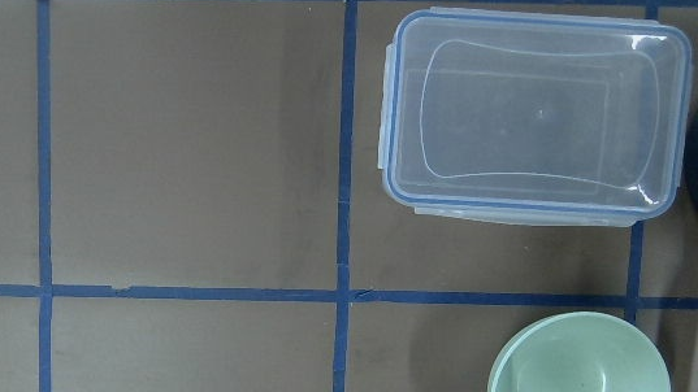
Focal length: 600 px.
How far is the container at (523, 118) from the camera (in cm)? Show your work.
Real span ≈ 13.9 cm
Opposite edges: (528, 224), (541, 15)
Span in the image = √((541 − 528)² + (224 − 15)²) = 209 px
Distance = focal length × real span / span in the image = 600 × 13.9 / 209 = 39.9 cm
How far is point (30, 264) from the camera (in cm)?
49.8
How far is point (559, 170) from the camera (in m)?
0.417
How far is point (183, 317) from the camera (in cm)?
50.2
